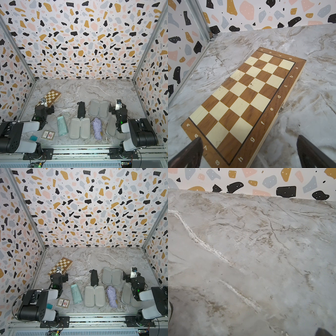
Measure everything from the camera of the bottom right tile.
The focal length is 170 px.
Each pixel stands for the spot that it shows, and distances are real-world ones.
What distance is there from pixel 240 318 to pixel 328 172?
425 mm

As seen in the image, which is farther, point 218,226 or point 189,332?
point 218,226

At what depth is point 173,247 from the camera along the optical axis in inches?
10.55

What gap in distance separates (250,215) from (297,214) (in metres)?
0.114

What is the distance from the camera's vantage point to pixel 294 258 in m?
0.291

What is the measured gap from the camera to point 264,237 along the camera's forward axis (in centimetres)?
32.1

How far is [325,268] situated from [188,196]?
338 mm

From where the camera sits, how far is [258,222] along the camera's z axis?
1.165ft

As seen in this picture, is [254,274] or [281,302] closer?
[281,302]

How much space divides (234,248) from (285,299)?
0.115 metres

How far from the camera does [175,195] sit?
15.62 inches

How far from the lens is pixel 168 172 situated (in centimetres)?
42.6

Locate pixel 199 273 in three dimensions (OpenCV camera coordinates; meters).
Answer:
(-0.079, 0.029, 0.239)

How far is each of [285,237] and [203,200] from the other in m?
0.215

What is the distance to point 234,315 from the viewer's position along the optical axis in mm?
204

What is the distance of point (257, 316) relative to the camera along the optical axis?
208mm

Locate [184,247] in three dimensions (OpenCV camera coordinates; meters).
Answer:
(-0.116, -0.008, 0.272)

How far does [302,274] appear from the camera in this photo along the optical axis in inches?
10.51

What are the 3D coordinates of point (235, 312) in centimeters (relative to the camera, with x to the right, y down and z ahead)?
(-2.2, 6.9, 20.7)

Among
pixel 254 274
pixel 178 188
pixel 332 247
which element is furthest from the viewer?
pixel 178 188

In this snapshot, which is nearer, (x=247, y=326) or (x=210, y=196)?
(x=247, y=326)

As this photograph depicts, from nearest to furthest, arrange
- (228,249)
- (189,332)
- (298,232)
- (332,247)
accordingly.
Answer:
(189,332), (228,249), (332,247), (298,232)

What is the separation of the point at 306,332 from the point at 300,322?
0.011 meters
